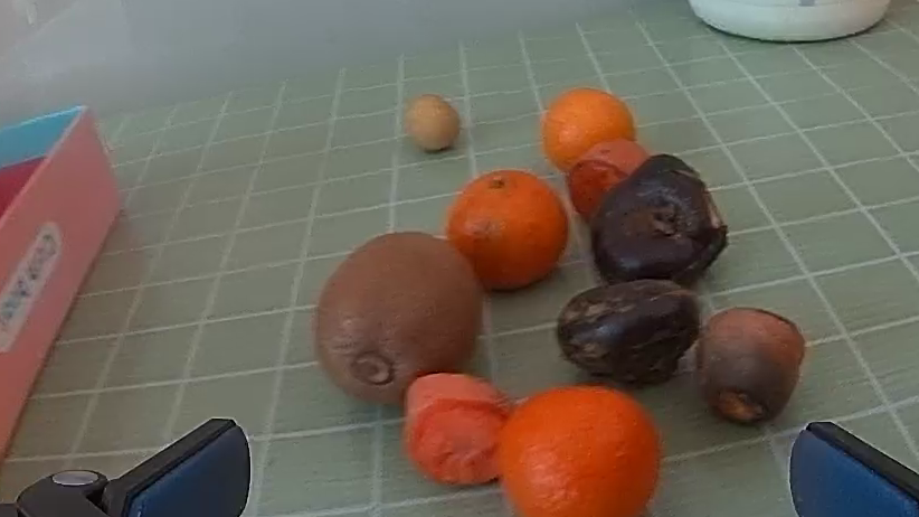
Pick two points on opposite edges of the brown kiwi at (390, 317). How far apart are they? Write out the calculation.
Real size ≈ 5.3 cm
Opposite edges: (317, 356), (474, 274)
Apparent size = √((474 - 317)² + (356 - 274)²) = 177 px
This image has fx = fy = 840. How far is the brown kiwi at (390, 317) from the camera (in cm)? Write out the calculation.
Distance = focal length · real size / apparent size = 840 · 5.3 / 177 = 25.2 cm
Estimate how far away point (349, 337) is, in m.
0.231
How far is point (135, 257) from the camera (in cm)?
35.5
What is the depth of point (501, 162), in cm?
37.8
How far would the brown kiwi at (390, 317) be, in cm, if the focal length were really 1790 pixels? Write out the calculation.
Distance = focal length · real size / apparent size = 1790 · 5.3 / 177 = 53.6 cm
